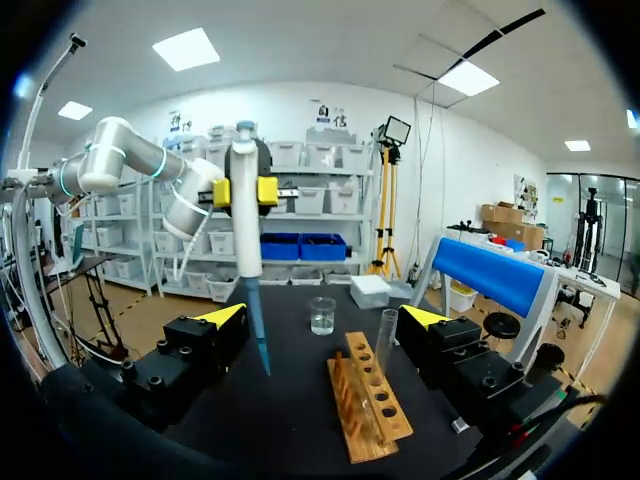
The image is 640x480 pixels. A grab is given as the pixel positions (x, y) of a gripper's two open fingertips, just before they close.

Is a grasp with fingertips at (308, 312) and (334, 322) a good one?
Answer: Yes

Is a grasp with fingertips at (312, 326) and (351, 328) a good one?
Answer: No

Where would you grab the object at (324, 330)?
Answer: [[305, 317], [339, 318]]

